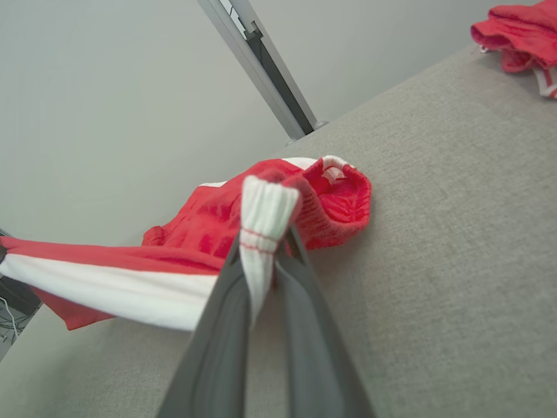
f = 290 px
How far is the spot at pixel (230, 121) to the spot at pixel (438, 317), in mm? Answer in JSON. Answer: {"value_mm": 638}
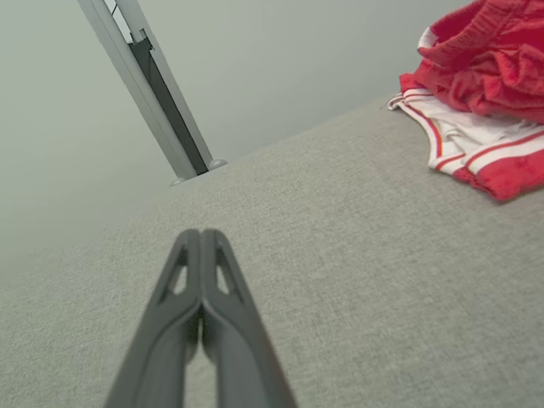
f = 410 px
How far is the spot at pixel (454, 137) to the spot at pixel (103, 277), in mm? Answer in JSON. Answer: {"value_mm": 283}
